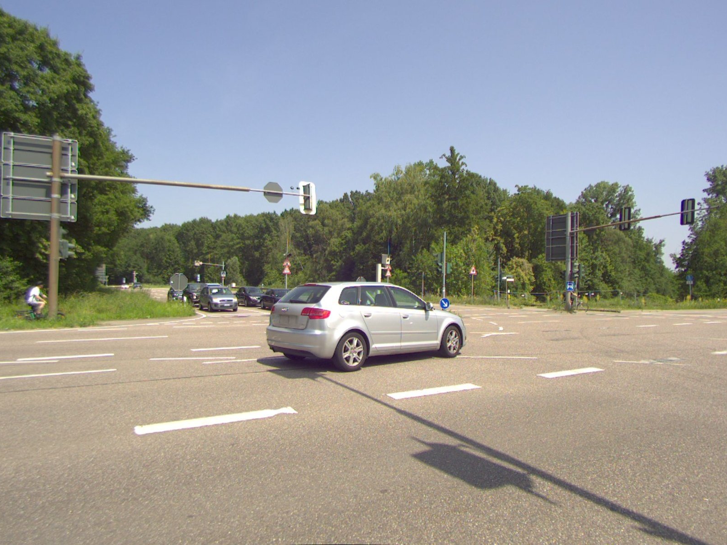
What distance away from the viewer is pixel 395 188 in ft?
253

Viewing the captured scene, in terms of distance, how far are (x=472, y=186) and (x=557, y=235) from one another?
166ft

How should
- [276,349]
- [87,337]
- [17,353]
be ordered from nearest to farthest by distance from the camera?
1. [276,349]
2. [17,353]
3. [87,337]

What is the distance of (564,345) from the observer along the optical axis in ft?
34.5

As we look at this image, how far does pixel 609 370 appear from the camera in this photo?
753 cm

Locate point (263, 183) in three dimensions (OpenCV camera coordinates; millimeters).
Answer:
(-4473, -3843, 19858)

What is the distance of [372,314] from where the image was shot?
7411 mm

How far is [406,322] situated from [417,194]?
67623 mm

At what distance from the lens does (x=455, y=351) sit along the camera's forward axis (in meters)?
9.21

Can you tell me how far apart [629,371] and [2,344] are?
41.0ft

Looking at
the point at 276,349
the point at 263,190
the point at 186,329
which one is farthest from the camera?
the point at 263,190

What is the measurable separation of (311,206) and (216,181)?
4.55m

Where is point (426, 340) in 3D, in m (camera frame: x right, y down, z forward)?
(1.17, 1.21, 8.34)

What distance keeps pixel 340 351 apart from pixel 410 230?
69.3 meters

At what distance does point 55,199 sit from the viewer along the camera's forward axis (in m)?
15.7

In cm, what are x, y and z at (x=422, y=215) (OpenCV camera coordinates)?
(923, -861, 7121)

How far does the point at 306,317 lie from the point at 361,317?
1.04m

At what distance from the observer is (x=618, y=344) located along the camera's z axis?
10.9m

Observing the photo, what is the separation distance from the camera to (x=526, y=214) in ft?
250

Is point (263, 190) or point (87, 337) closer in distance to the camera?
point (87, 337)

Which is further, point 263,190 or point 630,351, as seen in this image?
point 263,190

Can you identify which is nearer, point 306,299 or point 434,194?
point 306,299

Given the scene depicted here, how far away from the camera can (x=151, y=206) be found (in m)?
49.3
